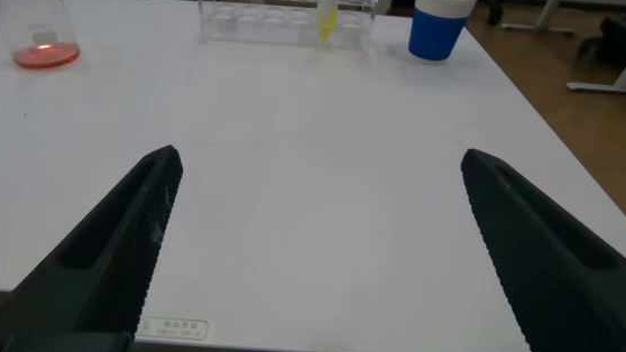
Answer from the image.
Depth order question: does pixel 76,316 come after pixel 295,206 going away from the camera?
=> no
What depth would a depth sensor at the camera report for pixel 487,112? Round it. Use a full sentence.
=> From the viewpoint of this photo, pixel 487,112 is 43 cm away.
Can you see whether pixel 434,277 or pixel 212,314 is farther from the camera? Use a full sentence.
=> Of the two, pixel 434,277 and pixel 212,314, the farther is pixel 434,277.
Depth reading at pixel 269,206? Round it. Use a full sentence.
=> The depth of pixel 269,206 is 29 cm.
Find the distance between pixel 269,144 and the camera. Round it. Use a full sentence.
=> From where the picture was taken, pixel 269,144 is about 35 cm away.
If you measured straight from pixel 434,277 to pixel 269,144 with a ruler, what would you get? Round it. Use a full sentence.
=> The vector from pixel 434,277 to pixel 269,144 has a length of 19 cm.
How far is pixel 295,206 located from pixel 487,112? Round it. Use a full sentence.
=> The distance separating pixel 295,206 and pixel 487,112 is roughly 28 cm.
